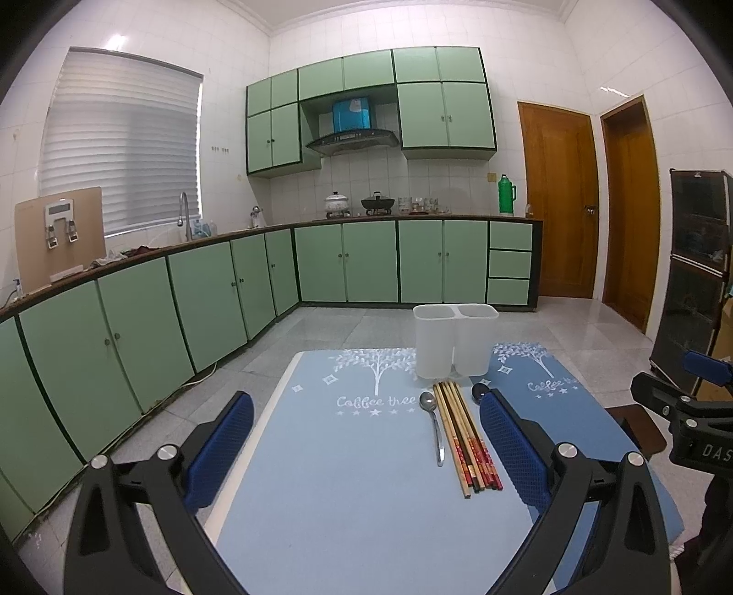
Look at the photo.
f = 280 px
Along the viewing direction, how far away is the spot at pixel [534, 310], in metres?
2.141
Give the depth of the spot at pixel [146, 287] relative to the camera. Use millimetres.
1045
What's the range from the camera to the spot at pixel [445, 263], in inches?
85.5
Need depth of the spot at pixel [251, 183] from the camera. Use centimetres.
252.6
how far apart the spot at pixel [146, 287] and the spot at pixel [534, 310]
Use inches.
108.6
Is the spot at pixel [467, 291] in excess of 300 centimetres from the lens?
No
